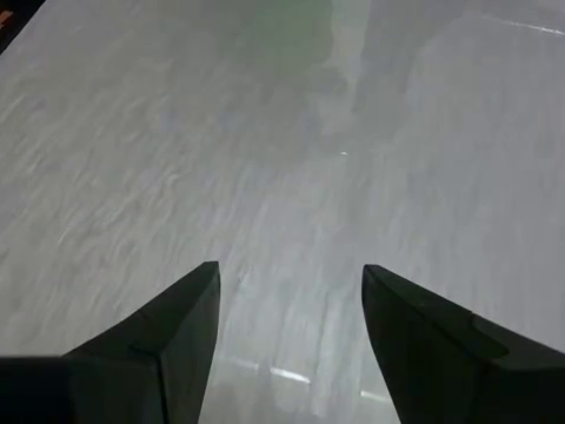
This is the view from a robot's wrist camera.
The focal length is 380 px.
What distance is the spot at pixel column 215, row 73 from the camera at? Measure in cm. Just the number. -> 27.9
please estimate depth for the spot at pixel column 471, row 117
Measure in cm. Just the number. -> 30.3
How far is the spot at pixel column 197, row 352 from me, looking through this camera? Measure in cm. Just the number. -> 7.8
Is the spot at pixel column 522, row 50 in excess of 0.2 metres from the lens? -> Yep
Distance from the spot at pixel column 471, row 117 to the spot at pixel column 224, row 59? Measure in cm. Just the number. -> 19.4
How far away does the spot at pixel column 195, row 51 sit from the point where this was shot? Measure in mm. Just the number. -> 285
